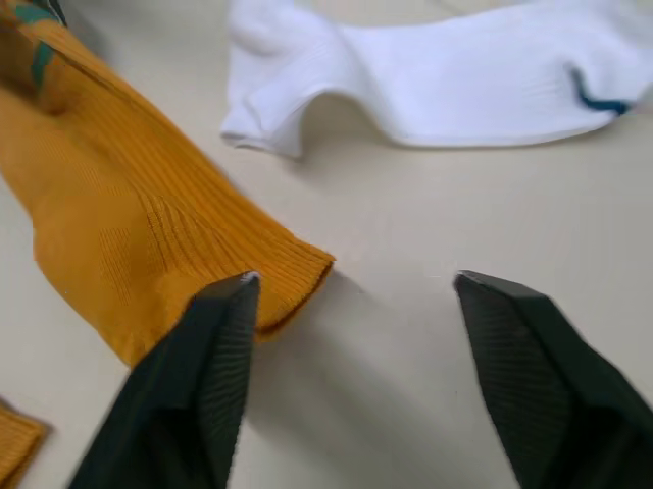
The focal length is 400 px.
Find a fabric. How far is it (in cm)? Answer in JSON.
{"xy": [139, 221], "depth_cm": 13.5}
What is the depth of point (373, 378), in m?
0.127
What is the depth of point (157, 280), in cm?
13.1
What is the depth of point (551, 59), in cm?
20.1
